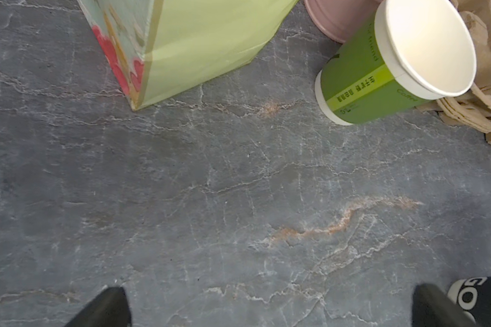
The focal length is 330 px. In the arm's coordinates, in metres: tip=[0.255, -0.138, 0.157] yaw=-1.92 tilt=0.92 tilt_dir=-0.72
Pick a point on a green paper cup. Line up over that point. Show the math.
Green paper cup: pixel (407, 60)
Where the gripper would land: (164, 280)
Error right in the picture ≈ 0.124 m
Error up in the picture ≈ 0.127 m
Picture right, in the arm's axes = (cos(yaw), sin(yaw)) = (cos(-1.92), sin(-1.92)) = (-0.342, -0.940)
Picture up, in the arm's axes = (-sin(yaw), cos(yaw)) = (0.940, -0.342)
Move = error right * picture right + error up * picture up = 0.124 * (-0.342, -0.940) + 0.127 * (0.940, -0.342) = (0.077, -0.160) m
Goal = tip + move = (0.255, -0.138) + (0.077, -0.160) = (0.332, -0.298) m
Distance to move = sqrt(0.077^2 + (-0.160)^2) = 0.178 m
Lined up before moving (within 0.02 m)? 0.178 >= 0.02, so no
